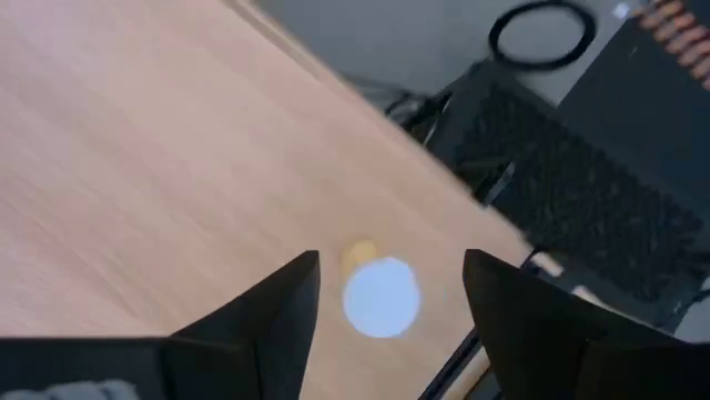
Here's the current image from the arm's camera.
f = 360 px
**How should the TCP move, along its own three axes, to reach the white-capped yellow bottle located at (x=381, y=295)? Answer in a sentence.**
The move is 0.2cm to the left, 1.7cm down and 0.8cm forward.

